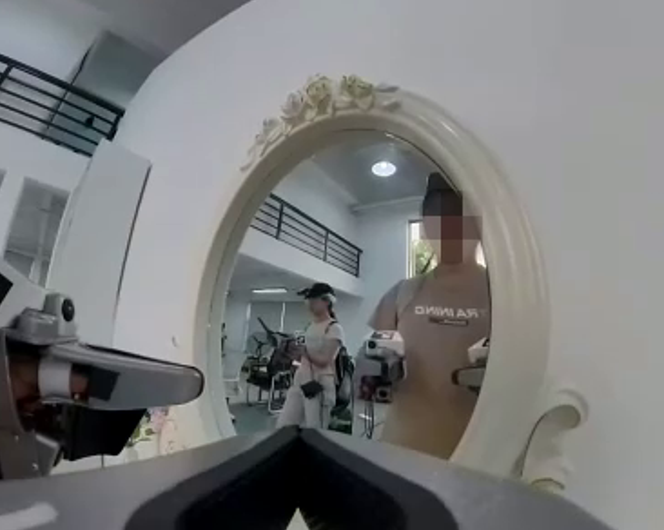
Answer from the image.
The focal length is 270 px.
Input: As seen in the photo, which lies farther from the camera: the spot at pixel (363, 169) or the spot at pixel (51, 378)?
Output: That's the spot at pixel (363, 169).
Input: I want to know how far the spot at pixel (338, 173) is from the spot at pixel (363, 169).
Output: Approximately 4.4 centimeters.
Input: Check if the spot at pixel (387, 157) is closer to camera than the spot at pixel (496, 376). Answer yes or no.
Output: no
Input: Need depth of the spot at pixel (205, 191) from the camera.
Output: Its depth is about 58.8 centimeters.
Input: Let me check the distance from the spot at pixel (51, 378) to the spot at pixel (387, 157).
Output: Approximately 40.0 centimeters.
